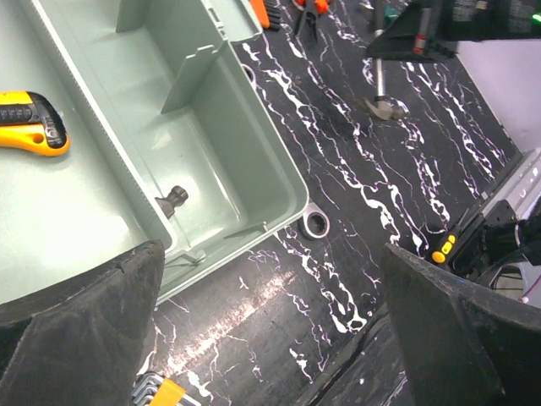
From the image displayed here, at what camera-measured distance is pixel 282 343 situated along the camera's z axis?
1.270 feet

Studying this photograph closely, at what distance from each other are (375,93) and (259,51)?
189 millimetres

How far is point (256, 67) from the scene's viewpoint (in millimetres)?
466

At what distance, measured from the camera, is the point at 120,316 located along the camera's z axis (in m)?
0.110

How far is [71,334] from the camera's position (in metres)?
0.084

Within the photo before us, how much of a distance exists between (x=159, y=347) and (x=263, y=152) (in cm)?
20.2

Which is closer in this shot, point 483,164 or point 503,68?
point 483,164

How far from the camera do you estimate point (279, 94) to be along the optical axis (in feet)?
1.546

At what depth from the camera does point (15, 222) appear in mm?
202

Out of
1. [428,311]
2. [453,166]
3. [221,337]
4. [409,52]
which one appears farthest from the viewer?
[453,166]

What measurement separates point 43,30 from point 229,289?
0.268 m

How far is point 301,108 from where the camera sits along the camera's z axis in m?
0.481

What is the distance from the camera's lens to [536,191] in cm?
68.1

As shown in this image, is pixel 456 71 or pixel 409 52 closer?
pixel 409 52

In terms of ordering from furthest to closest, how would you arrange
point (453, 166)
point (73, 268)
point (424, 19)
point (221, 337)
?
point (453, 166)
point (424, 19)
point (221, 337)
point (73, 268)

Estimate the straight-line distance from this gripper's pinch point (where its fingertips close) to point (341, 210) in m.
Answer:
0.330

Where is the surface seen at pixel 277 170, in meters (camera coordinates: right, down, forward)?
(0.007, -0.029, 0.328)

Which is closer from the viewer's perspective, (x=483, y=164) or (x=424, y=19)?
(x=424, y=19)

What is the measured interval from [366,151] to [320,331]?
9.95 inches

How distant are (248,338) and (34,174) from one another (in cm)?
25.1

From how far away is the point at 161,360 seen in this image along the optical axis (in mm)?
332

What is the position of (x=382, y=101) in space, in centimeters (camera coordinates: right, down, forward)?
(16.8, -15.2, 54.4)

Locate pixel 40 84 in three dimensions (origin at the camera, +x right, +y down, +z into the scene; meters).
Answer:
(-0.139, -0.072, 0.222)

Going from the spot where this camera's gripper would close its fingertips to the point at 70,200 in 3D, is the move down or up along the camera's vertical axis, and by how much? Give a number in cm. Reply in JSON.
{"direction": "up", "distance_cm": 2.0}

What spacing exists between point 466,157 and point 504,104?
0.673 feet

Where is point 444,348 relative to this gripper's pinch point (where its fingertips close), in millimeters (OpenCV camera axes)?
(45, 18, -57)

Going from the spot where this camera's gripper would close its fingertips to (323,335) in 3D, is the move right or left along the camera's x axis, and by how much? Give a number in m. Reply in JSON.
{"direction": "right", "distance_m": 0.060}
